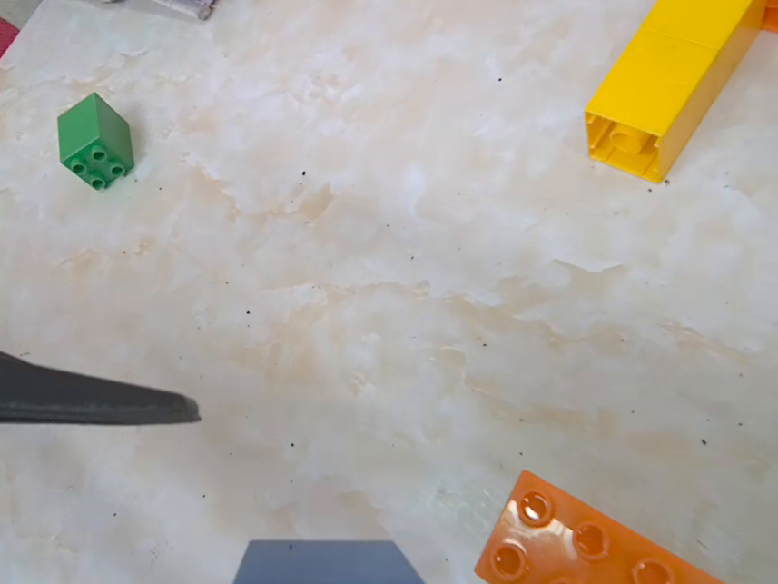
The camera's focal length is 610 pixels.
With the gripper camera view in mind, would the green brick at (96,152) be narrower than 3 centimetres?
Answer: no
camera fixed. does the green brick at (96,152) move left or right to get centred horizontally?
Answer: right
